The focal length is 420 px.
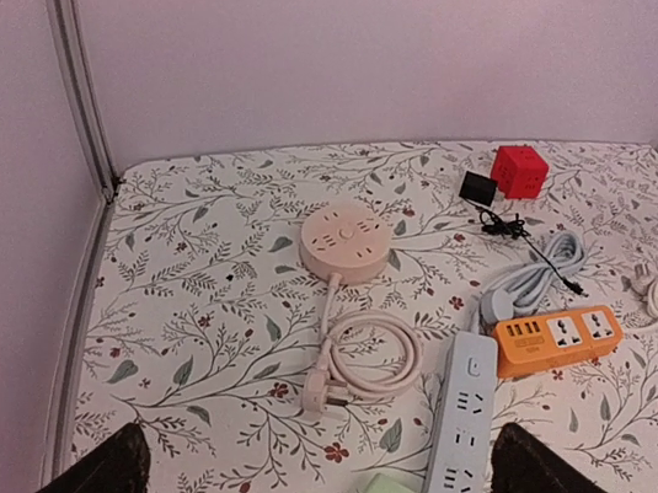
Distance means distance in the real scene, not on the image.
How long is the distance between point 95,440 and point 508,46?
741mm

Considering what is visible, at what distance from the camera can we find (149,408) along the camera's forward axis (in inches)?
13.01

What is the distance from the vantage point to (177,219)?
0.506 metres

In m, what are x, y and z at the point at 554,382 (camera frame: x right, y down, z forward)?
(0.227, 0.138, 0.368)

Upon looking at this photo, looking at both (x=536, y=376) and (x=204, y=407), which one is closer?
(x=204, y=407)

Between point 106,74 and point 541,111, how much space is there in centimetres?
72.0

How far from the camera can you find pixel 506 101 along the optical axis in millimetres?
647

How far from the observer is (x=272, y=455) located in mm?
313

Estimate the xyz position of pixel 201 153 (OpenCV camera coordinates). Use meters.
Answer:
(-0.196, -0.143, 0.613)

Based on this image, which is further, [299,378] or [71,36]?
[71,36]

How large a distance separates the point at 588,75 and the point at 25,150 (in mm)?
877

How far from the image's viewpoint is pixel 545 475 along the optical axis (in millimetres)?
70

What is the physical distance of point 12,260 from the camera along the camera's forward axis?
32.8 cm

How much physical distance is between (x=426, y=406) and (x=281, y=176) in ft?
1.202

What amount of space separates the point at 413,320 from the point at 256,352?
161 mm

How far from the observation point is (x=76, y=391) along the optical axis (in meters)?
0.331

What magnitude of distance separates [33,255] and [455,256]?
47.9 cm

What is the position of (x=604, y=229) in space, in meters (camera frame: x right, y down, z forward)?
(0.419, -0.024, 0.544)

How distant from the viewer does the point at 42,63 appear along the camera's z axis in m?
0.385

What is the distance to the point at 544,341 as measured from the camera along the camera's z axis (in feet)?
1.204

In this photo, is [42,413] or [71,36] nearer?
[42,413]
